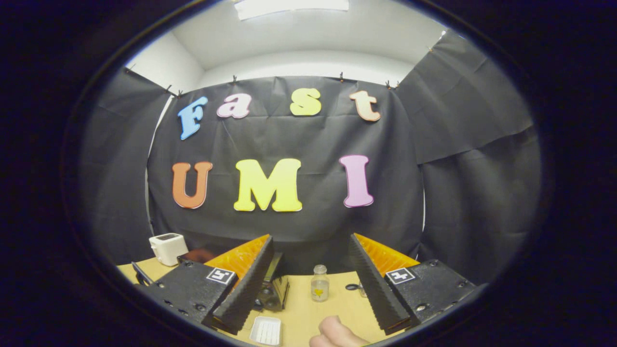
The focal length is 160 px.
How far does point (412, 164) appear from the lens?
0.839 meters

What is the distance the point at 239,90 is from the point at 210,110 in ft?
0.895

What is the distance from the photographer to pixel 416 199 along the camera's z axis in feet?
2.561

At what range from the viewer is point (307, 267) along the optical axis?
0.685 metres

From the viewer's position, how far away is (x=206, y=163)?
756mm

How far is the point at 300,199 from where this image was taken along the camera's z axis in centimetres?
78.0

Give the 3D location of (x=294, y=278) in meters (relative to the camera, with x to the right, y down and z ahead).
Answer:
(-0.076, 0.575, 0.617)

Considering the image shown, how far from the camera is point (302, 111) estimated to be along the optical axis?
3.076 ft

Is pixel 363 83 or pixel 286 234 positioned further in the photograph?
pixel 363 83

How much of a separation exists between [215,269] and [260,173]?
76.5 cm

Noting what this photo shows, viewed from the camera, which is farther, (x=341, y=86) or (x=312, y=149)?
(x=341, y=86)

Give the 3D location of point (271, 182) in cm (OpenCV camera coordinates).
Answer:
(-20.0, 3.7, 79.1)

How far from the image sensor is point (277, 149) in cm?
85.0

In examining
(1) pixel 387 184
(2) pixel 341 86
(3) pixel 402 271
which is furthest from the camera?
(2) pixel 341 86

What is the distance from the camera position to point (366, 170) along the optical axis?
0.824m

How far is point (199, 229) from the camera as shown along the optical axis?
668mm

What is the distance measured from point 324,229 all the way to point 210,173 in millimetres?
708

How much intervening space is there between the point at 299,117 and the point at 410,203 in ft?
2.999

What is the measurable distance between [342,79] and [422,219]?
134.0 centimetres

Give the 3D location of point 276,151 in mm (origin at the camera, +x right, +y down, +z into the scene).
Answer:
(-185, -159, 846)

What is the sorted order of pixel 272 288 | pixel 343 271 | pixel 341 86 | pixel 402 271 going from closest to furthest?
pixel 402 271 → pixel 272 288 → pixel 343 271 → pixel 341 86

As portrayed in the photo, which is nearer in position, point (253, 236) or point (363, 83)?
point (253, 236)

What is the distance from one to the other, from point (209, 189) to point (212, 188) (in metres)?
0.022
